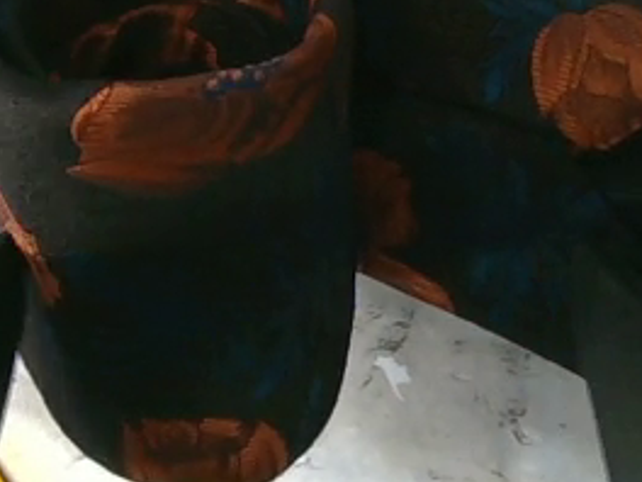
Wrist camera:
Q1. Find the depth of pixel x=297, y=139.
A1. Close to 11.9 centimeters.

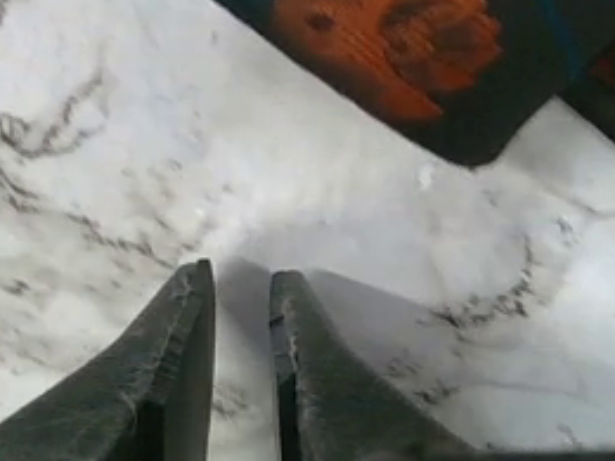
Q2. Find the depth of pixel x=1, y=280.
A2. Close to 17.3 centimeters.

